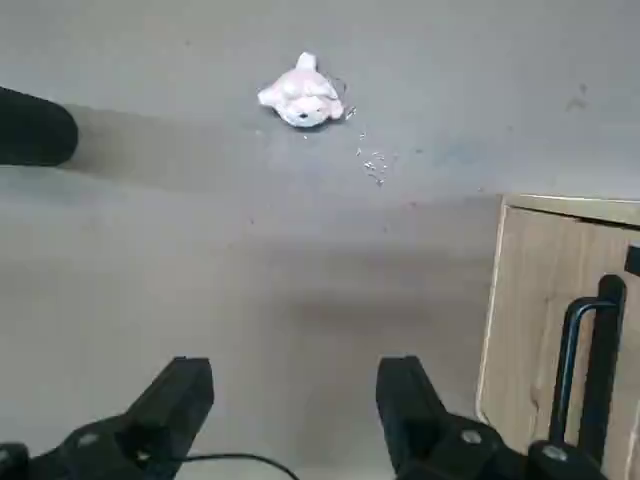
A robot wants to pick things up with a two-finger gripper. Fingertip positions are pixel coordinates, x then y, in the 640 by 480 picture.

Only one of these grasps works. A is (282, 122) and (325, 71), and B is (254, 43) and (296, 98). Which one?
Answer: A

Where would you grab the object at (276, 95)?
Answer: [[295, 63], [305, 130]]

